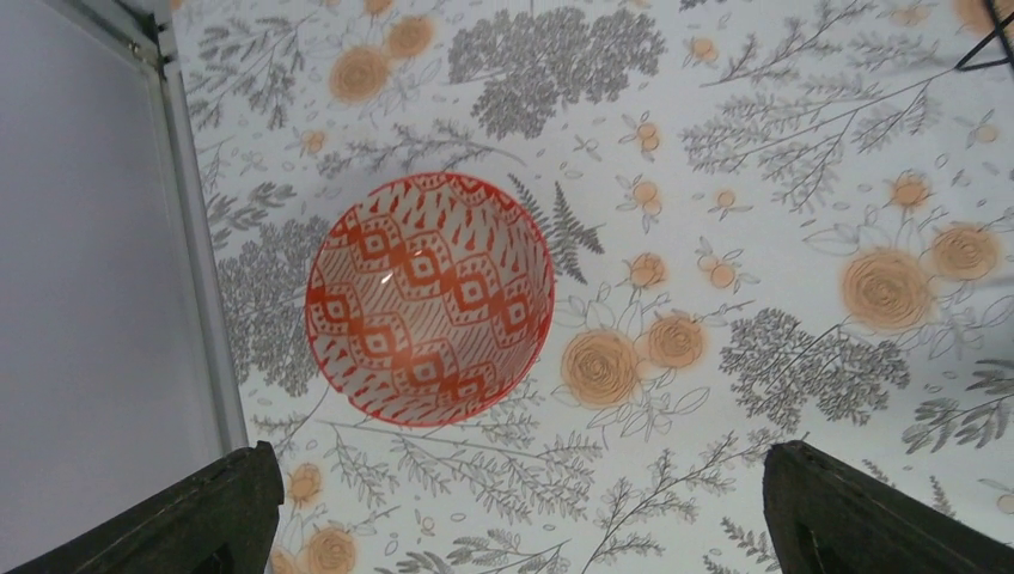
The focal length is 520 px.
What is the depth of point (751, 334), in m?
0.261
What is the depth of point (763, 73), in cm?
28.8
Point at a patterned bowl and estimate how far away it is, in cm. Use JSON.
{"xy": [431, 287], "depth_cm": 28.4}
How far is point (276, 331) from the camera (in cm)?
30.6
